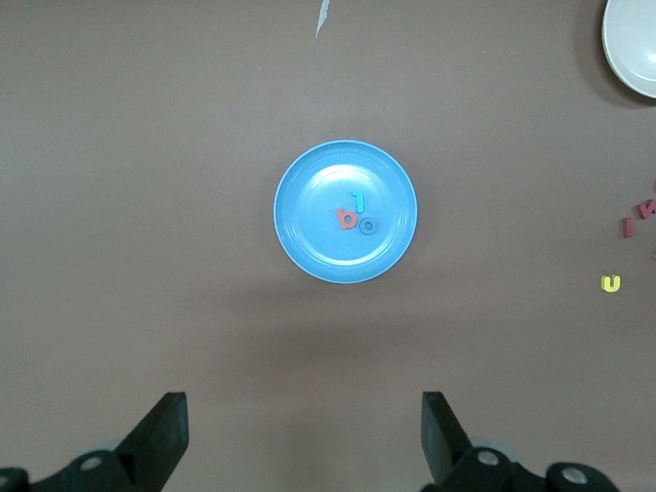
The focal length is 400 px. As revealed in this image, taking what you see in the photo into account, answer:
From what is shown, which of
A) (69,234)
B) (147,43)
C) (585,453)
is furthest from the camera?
(585,453)

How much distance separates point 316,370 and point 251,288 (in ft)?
0.524

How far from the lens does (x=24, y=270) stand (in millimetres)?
587

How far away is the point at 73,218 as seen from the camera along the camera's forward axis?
575 mm

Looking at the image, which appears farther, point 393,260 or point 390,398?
point 390,398

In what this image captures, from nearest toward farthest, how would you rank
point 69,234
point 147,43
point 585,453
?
point 147,43, point 69,234, point 585,453

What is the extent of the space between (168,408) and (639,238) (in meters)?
0.673

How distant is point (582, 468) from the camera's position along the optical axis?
0.316 feet

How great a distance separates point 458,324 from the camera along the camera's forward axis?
1.952 ft

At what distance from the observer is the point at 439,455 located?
12.5cm

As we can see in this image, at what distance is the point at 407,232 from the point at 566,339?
11.84 inches

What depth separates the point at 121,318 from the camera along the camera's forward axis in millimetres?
597

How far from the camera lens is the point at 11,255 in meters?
0.583

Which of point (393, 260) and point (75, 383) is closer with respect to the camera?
point (393, 260)

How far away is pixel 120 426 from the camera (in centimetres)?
62.4

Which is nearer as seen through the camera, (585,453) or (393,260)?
(393,260)

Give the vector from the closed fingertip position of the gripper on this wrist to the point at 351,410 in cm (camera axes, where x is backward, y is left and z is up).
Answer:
(-45.3, -4.1, -18.7)

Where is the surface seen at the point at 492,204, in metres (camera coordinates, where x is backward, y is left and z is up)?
(-0.568, -0.231, 0.066)

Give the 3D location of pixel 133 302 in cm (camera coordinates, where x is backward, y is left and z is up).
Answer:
(-59.3, 29.6, -7.9)

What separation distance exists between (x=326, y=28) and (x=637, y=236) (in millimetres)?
533

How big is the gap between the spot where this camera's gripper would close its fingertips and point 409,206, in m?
0.423

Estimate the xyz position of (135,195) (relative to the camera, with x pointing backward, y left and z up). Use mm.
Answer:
(-569, 281, 80)

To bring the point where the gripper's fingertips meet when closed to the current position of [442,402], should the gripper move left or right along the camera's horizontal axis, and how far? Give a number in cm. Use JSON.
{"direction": "right", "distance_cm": 4.9}

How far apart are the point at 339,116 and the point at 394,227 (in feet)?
0.564

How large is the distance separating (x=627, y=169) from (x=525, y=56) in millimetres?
218

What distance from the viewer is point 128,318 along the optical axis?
23.50 inches

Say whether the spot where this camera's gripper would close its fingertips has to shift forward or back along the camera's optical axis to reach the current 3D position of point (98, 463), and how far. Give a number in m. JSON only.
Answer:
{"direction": "back", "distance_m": 0.062}
